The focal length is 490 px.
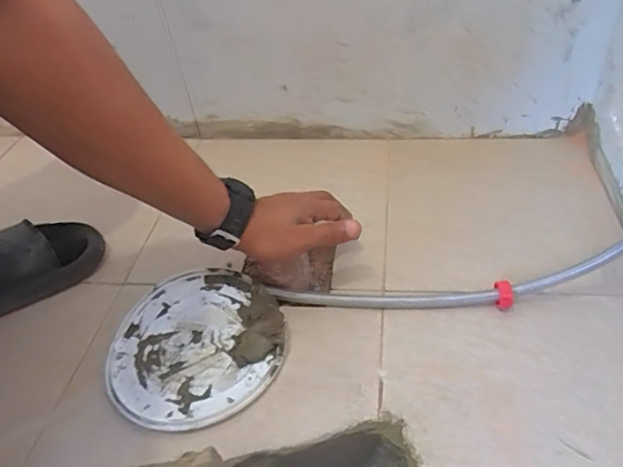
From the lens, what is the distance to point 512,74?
659 millimetres

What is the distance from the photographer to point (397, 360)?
466 millimetres

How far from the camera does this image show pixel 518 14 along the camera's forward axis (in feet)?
1.992

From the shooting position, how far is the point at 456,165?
697 mm

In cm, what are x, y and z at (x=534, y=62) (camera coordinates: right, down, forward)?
(30.4, -23.3, 64.5)

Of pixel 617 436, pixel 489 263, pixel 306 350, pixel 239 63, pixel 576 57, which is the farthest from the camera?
pixel 239 63

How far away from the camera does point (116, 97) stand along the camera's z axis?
0.385 metres

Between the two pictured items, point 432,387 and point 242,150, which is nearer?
point 432,387

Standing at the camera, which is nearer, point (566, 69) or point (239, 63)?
point (566, 69)

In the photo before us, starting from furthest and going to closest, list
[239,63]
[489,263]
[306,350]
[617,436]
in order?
[239,63] > [489,263] > [306,350] > [617,436]

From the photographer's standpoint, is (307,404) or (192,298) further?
(192,298)

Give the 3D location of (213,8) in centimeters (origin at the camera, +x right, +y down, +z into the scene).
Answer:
(-13.1, -30.5, 67.7)

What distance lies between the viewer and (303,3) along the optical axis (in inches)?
25.75

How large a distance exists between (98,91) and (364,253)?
1.062 ft

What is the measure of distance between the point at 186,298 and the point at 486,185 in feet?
1.357

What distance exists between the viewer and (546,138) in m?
0.703

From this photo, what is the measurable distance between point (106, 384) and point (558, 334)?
17.25 inches

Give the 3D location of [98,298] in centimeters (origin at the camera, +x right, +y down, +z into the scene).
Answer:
(-24.1, 7.4, 57.9)

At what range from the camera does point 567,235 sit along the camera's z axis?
56.0cm

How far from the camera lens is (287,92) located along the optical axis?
73.8cm

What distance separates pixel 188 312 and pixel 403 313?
0.226 meters

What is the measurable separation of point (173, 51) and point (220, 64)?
2.68 inches
